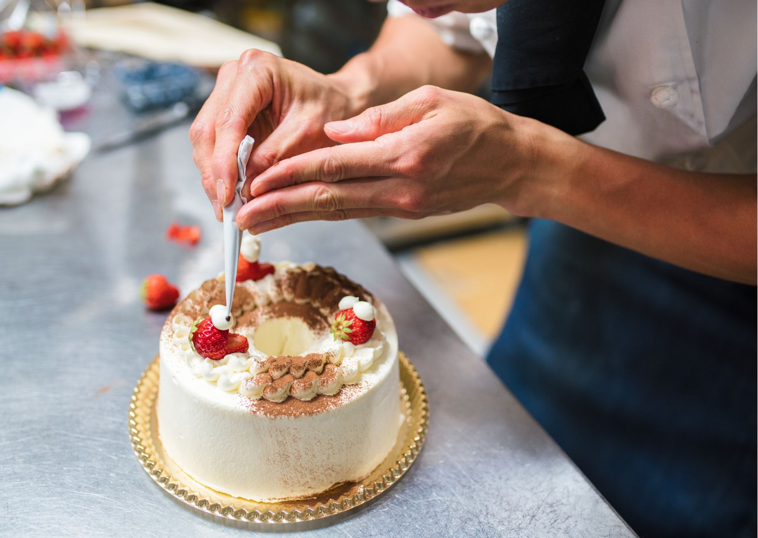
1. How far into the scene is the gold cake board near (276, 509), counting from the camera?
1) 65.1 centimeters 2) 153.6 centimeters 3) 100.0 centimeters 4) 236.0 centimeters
1)
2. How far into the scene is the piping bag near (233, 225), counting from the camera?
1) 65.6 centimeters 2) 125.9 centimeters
1)
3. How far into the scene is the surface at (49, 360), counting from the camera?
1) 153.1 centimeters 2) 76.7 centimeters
2)
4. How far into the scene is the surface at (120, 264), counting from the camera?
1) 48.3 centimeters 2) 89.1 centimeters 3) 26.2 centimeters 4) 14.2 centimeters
2)
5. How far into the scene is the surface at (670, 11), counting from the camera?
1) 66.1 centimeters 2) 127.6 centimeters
1)
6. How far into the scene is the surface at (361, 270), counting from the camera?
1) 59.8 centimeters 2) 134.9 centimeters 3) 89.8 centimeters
3)
